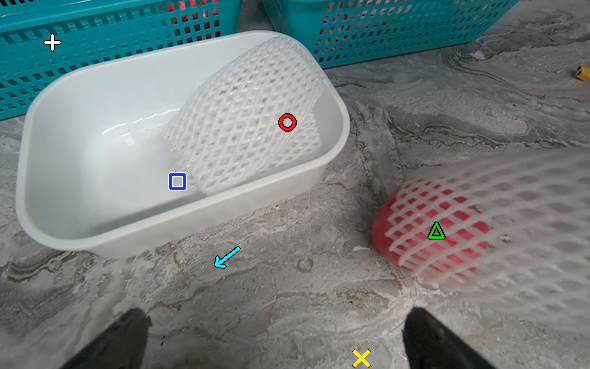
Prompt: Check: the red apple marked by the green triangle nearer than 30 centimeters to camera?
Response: yes

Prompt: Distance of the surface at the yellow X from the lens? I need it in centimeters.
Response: 20.0 centimeters

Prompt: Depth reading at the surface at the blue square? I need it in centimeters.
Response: 25.0 centimeters

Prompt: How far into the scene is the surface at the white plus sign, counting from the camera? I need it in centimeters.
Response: 21.8 centimeters

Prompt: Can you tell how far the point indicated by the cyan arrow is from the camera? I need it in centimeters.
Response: 22.0 centimeters

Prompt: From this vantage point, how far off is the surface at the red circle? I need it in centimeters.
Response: 21.0 centimeters

